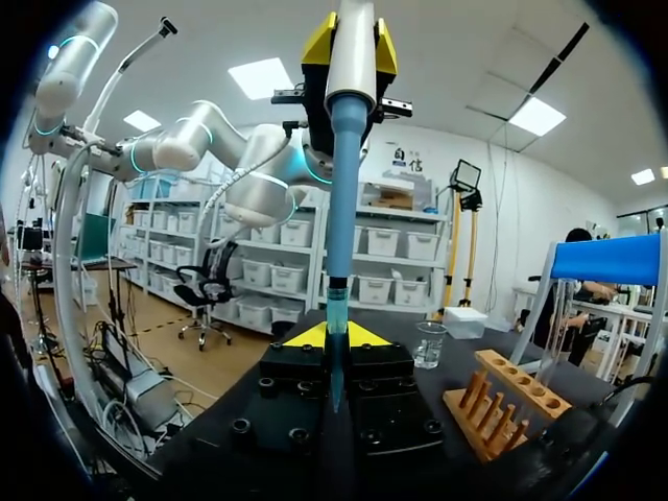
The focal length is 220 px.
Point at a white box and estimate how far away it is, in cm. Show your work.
Position in the image: (383, 239)
Edge pixels: (369, 240), (397, 242)
Span in pixels = sqrt((397 - 369)^2 + (242 - 240)^2) = 28 px
Actual span ≈ 24.6 cm
Distance = focal length * actual span / span in pixels = 220 * 24.6 / 28 = 193.3 cm
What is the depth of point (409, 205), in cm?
204.8
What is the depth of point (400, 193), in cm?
210.9
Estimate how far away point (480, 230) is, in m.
2.224
